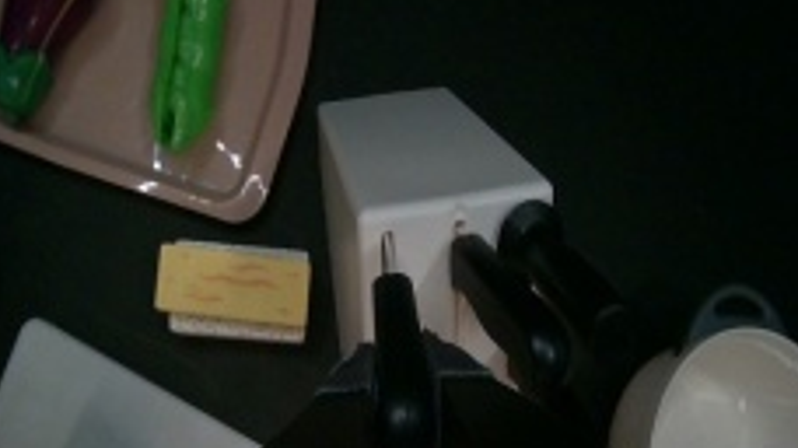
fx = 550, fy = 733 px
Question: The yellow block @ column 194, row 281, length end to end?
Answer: about 7.7 centimeters

